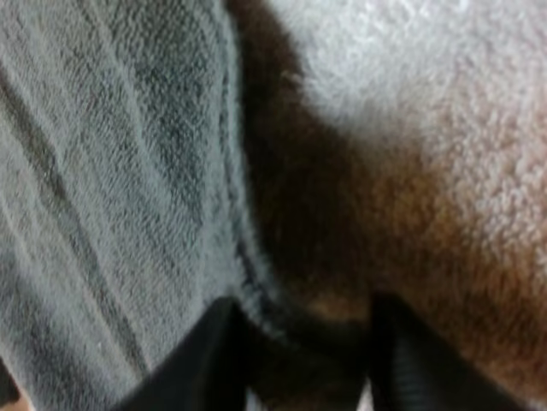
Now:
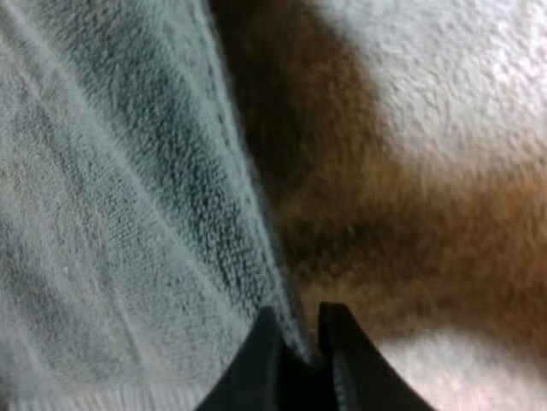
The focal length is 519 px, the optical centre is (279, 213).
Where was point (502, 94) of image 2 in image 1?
[533, 196]
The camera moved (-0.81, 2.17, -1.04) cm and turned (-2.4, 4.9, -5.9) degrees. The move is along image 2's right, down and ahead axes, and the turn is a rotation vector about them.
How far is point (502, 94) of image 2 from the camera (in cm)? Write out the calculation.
Same point in image 1: (533, 196)
Lens distortion: small
Without the rotation = (533, 196) rotated by (2.4, -4.9, 5.9) degrees = (482, 198)
Parallax in y = 198 − 94 = 104 px
Pixels from centre = 198 − 213 = -15 px
Depth = (focal length × move down − pixels from centre × move ahead) / parallax = (519 × 2.17 − (-15) × (-1.04)) / 104 = (1126.23 − 15.6) / 104 = 1110.63 / 104 = 10.7 cm
